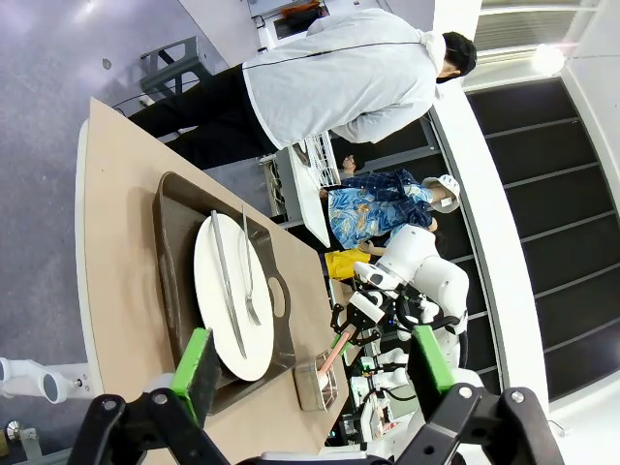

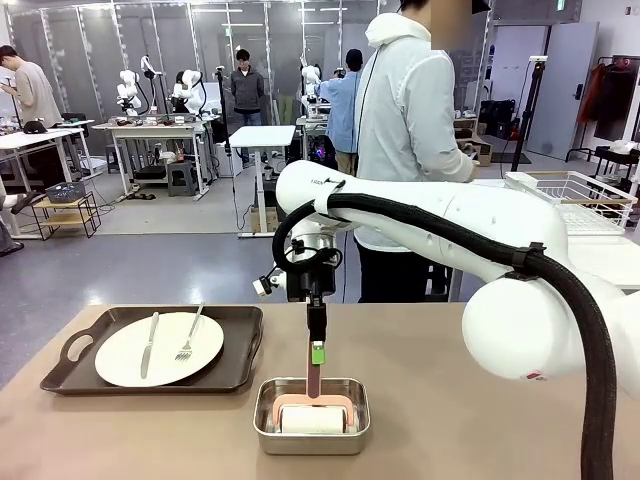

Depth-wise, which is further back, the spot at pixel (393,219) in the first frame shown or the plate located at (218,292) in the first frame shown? spot at pixel (393,219) in the first frame shown
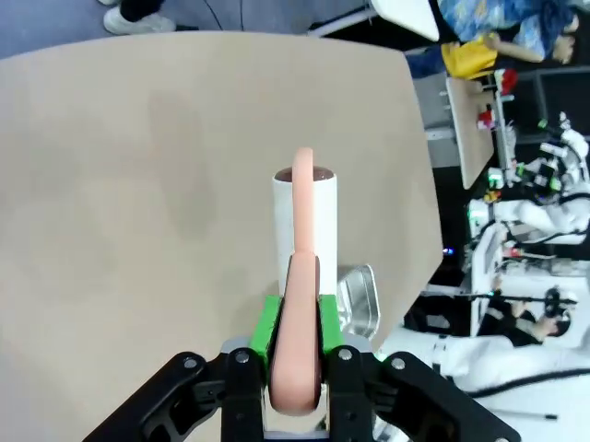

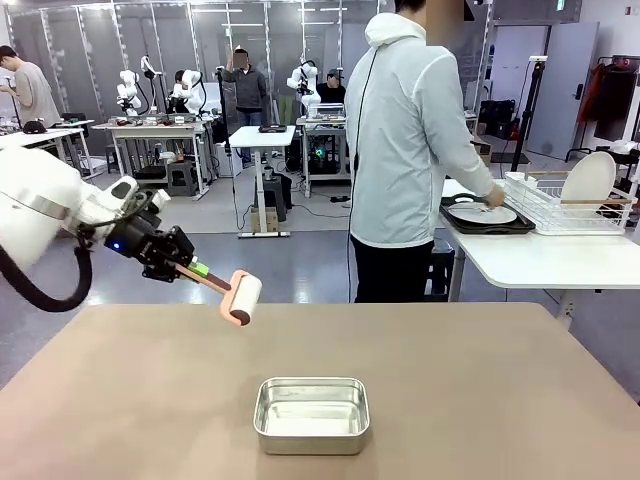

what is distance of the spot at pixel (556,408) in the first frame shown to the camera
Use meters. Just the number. 3.51
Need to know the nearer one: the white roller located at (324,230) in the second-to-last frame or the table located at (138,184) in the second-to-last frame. white roller
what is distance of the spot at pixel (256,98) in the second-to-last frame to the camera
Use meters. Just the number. 0.41
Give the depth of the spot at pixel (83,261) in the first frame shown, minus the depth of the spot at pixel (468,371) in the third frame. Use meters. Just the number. -0.45
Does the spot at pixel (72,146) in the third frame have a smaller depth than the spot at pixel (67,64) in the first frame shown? Yep
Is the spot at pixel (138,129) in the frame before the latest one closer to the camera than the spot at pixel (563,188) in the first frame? Yep
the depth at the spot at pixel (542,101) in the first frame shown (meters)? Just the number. 4.12
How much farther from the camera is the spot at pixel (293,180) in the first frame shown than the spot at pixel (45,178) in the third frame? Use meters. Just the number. 1.27
